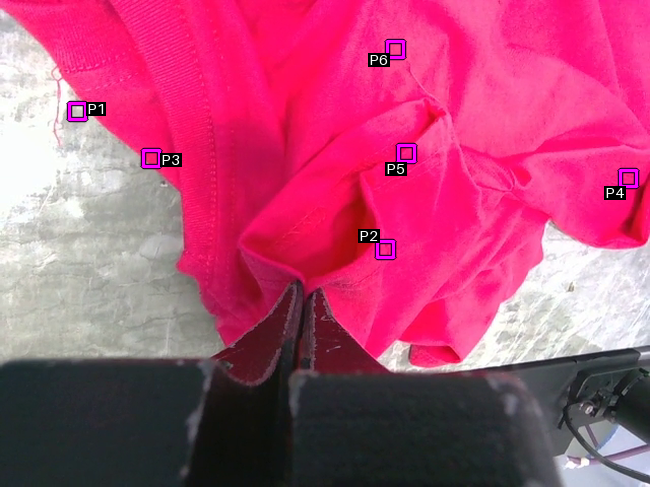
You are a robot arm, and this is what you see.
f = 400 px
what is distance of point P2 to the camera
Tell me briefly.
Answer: The camera is 0.190 metres from point P2.
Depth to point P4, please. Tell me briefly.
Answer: It's 0.261 metres away.
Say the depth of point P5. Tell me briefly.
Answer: It's 0.171 metres away.
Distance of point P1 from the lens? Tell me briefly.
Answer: Looks like 0.143 metres.
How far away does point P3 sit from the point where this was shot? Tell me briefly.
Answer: Estimated at 0.152 metres.
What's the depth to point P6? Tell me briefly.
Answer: Approximately 0.170 metres.
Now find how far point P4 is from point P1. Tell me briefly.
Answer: Around 0.316 metres.
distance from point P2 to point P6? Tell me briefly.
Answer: My estimate is 0.089 metres.
